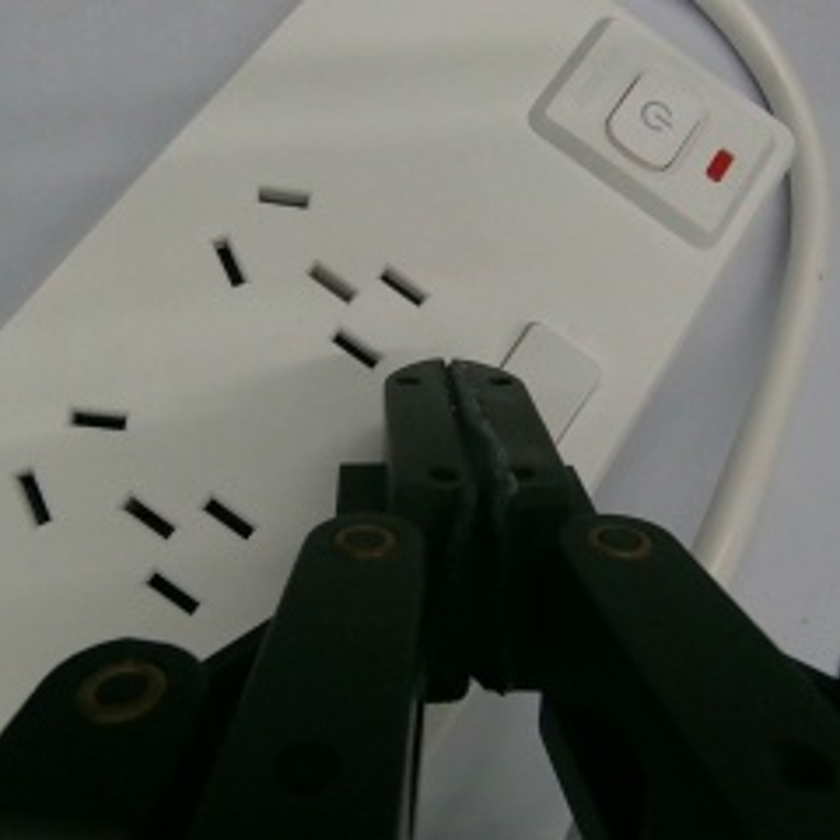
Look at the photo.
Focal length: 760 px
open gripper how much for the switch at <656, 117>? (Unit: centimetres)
Maybe 1.3 cm.
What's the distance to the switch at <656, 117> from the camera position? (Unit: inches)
The switch at <656, 117> sits about 5.1 in away.
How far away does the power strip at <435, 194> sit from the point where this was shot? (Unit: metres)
I'd estimate 0.123 m.
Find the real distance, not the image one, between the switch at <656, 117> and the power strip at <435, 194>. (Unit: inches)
My estimate is 1.6 in.
